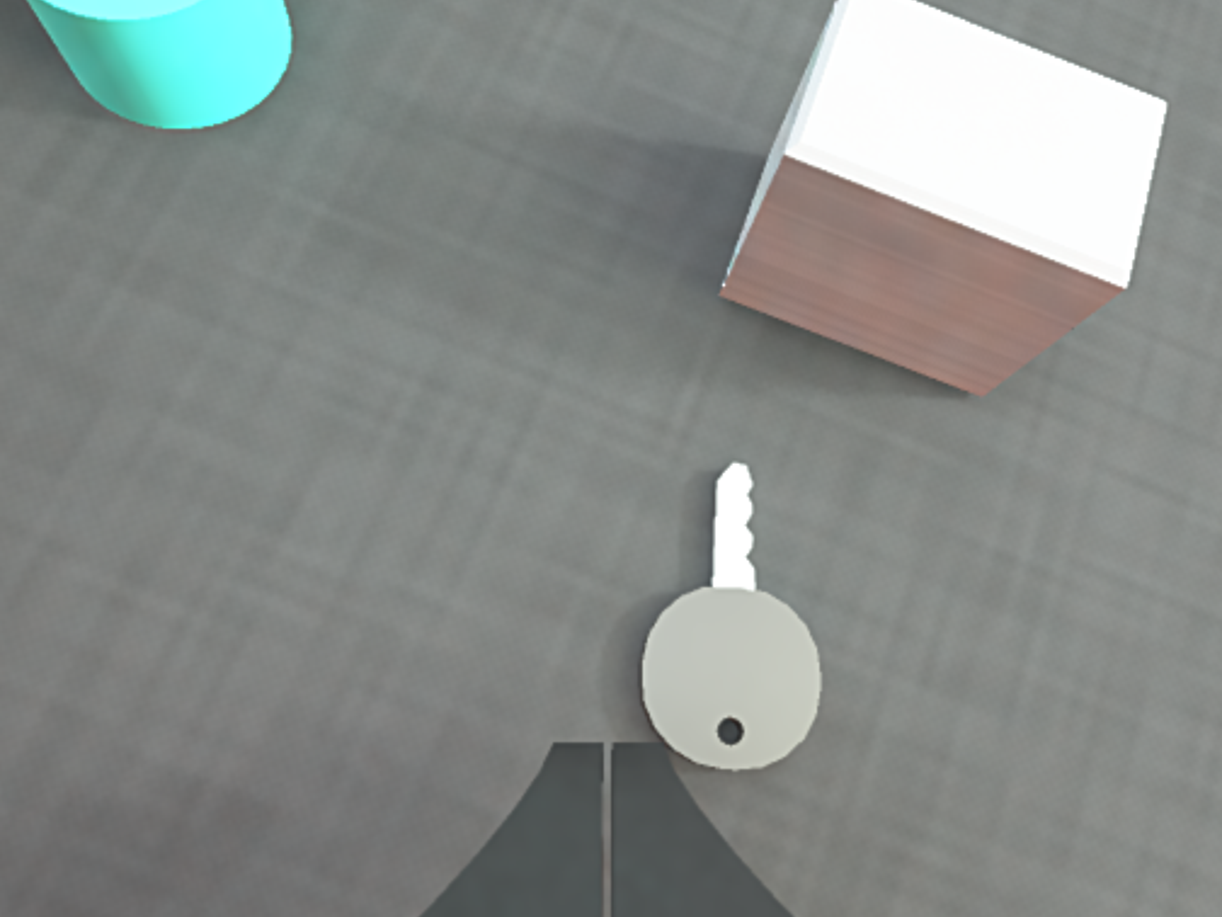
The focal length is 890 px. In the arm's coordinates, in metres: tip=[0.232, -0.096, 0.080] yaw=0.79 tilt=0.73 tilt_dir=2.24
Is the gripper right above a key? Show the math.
Key: at (731, 658)
Where the gripper would land if lowered straight down: (587, 754)
Error right in the image ≈ 0.021 m
Error up in the image ≈ 0.014 m
Image right, in the arm's axes = (cos(yaw), sin(yaw)) = (cos(0.79), sin(0.79)) = (0.704, 0.710)
Image up, in the arm's axes = (-sin(yaw), cos(yaw)) = (-0.710, 0.704)
Move = error right × image right + error up × image up = 0.021 × (0.704, 0.710) + 0.014 × (-0.710, 0.704) = (0.005, 0.025) m
New position = tip + move = (0.232, -0.096) + (0.005, 0.025) = (0.237, -0.071) m
Length of the move = √(0.005² + 0.025²) = 0.025 m
Lined up (within 0.02 m)? 0.025 ≥ 0.02, so no
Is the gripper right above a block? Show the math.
Block: at (944, 192)
Where the gripper would land if lowered straight down: (587, 754)
Error right in the image ≈ 0.041 m
Error up in the image ≈ 0.069 m
Image right, in the arm's axes = (cos(yaw), sin(yaw)) = (cos(0.79), sin(0.79)) = (0.704, 0.710)
Image up, in the arm's axes = (-sin(yaw), cos(yaw)) = (-0.710, 0.704)
Move = error right × image right + error up × image up = 0.041 × (0.704, 0.710) + 0.069 × (-0.710, 0.704) = (-0.020, 0.078) m
New position = tip + move = (0.232, -0.096) + (-0.020, 0.078) = (0.212, -0.018) m
Length of the move = √((-0.020)² + 0.078²) = 0.081 m
Lined up (within 0.02 m)? 0.081 ≥ 0.02, so no
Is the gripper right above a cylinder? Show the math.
Cylinder: at (163, 32)
Where the gripper would land if lowered straight down: (587, 754)
Error right in the image ≈ -0.063 m
Error up in the image ≈ 0.099 m
Image right, in the arm's axes = (cos(yaw), sin(yaw)) = (cos(0.79), sin(0.79)) = (0.704, 0.710)
Image up, in the arm's axes = (-sin(yaw), cos(yaw)) = (-0.710, 0.704)
Move = error right × image right + error up × image up = -0.063 × (0.704, 0.710) + 0.099 × (-0.710, 0.704) = (-0.115, 0.025) m
New position = tip + move = (0.232, -0.096) + (-0.115, 0.025) = (0.117, -0.071) m
Length of the move = √((-0.115)² + 0.025²) = 0.118 m
Lined up (within 0.02 m)? 0.118 ≥ 0.02, so no
